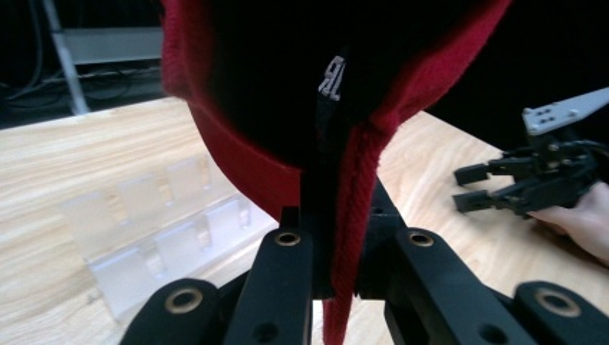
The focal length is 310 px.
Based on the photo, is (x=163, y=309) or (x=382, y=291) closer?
(x=163, y=309)

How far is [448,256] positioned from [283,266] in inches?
1.42

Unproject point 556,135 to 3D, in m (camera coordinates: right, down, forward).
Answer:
(0.292, -0.043, 0.359)

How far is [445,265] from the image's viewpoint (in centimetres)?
6.5

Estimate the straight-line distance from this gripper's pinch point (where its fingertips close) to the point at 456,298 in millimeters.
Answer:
62

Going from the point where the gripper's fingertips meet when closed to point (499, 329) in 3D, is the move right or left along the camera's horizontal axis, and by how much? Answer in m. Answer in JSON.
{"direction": "right", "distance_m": 0.021}

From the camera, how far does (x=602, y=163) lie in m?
0.350

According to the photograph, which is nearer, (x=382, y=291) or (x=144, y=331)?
(x=144, y=331)

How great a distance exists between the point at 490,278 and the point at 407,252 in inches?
14.56

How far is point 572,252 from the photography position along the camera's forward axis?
0.415 meters

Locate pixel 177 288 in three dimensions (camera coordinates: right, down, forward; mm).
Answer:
(-25, 23, 61)

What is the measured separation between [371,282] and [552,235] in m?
0.491

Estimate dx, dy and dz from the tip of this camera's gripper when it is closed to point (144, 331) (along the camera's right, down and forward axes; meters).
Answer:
(-0.036, 0.019, -0.063)

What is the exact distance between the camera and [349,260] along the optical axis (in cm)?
7.6

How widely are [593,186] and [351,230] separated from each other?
431 millimetres

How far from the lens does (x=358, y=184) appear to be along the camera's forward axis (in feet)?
0.232

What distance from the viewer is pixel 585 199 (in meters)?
0.365

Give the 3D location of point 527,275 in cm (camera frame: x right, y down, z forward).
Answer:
(27.1, 12.5, 37.6)

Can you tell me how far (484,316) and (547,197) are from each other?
0.410m

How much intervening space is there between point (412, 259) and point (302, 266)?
0.024m

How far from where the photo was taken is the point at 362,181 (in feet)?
0.231

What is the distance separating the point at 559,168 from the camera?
362 mm

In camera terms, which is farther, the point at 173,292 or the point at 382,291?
the point at 382,291

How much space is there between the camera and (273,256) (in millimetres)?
68
